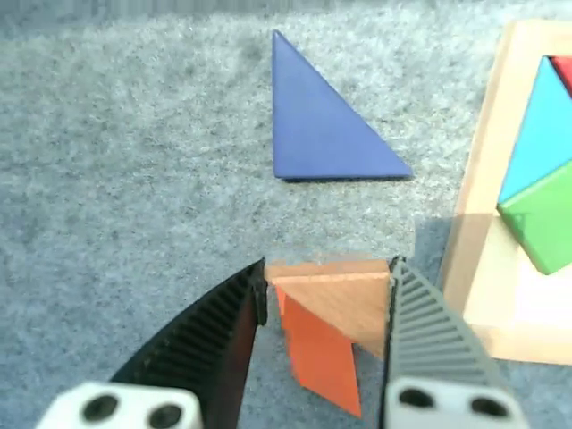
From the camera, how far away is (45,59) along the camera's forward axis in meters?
0.138

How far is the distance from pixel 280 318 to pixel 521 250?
9.6 cm

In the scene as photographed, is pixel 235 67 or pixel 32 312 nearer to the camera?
pixel 235 67

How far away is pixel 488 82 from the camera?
0.135 metres

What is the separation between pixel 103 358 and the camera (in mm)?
174

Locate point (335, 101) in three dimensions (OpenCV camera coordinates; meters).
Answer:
(0.016, -0.037, 0.131)

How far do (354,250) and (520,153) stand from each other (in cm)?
6.5

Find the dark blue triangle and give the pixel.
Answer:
[322, 126]

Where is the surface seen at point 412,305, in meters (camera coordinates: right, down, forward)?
(0.032, 0.023, 0.103)

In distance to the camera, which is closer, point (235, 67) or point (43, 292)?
point (235, 67)

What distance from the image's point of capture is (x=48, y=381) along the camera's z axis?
0.179 metres

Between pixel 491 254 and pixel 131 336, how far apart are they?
14.7cm

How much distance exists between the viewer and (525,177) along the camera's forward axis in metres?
0.136

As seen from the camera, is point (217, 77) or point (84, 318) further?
point (84, 318)

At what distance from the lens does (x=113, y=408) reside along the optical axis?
7.3 cm

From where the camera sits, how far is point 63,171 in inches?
5.90

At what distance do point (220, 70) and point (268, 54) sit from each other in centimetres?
1.7

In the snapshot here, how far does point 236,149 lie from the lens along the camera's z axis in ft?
0.477
